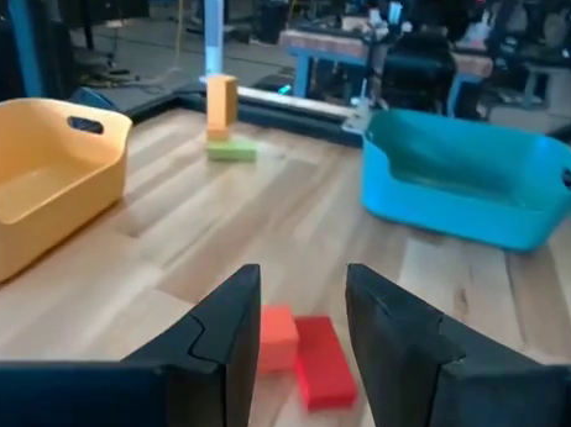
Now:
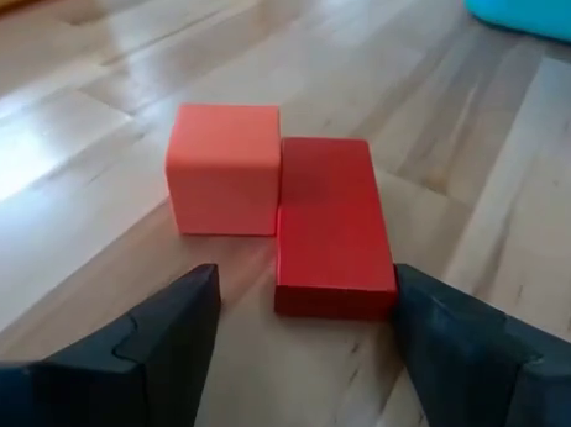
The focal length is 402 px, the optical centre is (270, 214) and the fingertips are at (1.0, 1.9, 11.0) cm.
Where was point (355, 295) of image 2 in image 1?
[337, 398]
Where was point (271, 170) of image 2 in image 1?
[294, 342]
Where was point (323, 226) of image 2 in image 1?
[316, 365]
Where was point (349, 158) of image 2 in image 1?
[323, 327]
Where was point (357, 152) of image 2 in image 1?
[326, 323]
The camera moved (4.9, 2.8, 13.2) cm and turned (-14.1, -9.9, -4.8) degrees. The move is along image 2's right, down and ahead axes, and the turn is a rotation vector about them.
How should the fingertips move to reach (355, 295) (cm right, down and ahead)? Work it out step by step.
Match in image 1: (337, 398)
Lens distortion: small
Corrected for the turn = (337, 398) rotated by (14.1, 9.9, 4.8) degrees = (392, 301)
Parallax in x = 392 − 355 = 37 px
Pixels from centre = 392 − 270 = 122 px
Depth = (focal length × move right − pixels from centre × move ahead) ÷ parallax = (402 × 4.9 − 122 × 13.2) ÷ 37 = (1969.8 − 1610.4) ÷ 37 = 359.4 ÷ 37 = 9.7 cm
Right of the camera = (x − centre x) × depth ÷ focal length = (355 − 270) × 9.7 ÷ 402 = 2.1 cm
Down from the camera = (y − centre y) × depth ÷ focal length = (295 − 214) × 9.7 ÷ 402 = 2.0 cm
From the fingertips = (right, down, depth) − fingertips = (2.1, 2.0, 9.7) − (1.0, 1.9, 11.0) = (1.1, 0.1, -1.3) cm
If I closed now, would that point be between the fingertips? yes
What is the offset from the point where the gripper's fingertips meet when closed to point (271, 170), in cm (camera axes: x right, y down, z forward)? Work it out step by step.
Match in image 1: (294, 342)
Lens distortion: small
Corrected for the turn = (294, 342) rotated by (14.1, 9.9, 4.8) degrees = (356, 245)
Parallax in x = 356 − 271 = 85 px
Pixels from centre = 356 − 270 = 86 px
Depth = (focal length × move right − pixels from centre × move ahead) ÷ parallax = (402 × 4.9 − 86 × 13.2) ÷ 85 = (1969.8 − 1135.2) ÷ 85 = 834.6 ÷ 85 = 9.8 cm
Right of the camera = (x − centre x) × depth ÷ focal length = (271 − 270) × 9.8 ÷ 402 = 0.0 cm
Down from the camera = (y − centre y) × depth ÷ focal length = (170 − 214) × 9.8 ÷ 402 = -1.1 cm
From the fingertips = (right, down, depth) − fingertips = (0.0, -1.1, 9.8) − (1.0, 1.9, 11.0) = (-1.0, -3.0, -1.2) cm
If I closed now, would that point be between the fingertips? no
